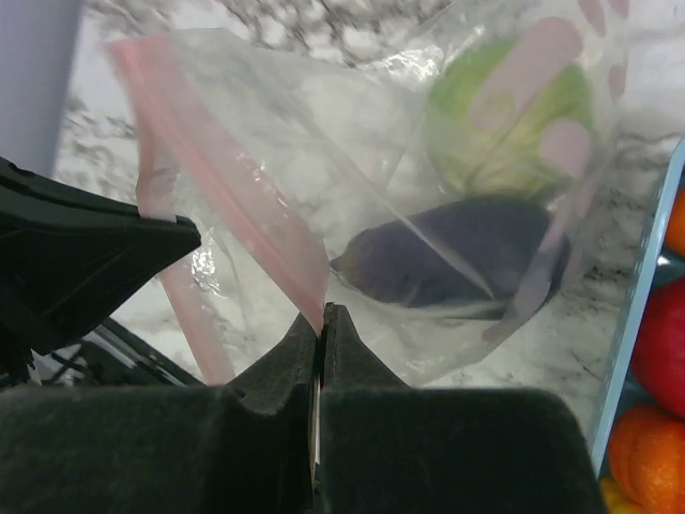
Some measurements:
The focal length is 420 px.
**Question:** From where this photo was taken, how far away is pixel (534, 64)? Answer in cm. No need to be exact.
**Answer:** about 29 centimetres

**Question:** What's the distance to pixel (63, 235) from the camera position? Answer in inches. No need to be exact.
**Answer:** about 6 inches

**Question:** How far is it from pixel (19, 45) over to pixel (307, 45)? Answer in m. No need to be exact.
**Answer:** about 0.40 metres

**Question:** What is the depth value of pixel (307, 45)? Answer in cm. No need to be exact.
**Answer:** about 37 centimetres

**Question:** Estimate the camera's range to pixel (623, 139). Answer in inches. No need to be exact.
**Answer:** about 11 inches

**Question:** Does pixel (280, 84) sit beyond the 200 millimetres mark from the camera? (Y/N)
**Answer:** Y

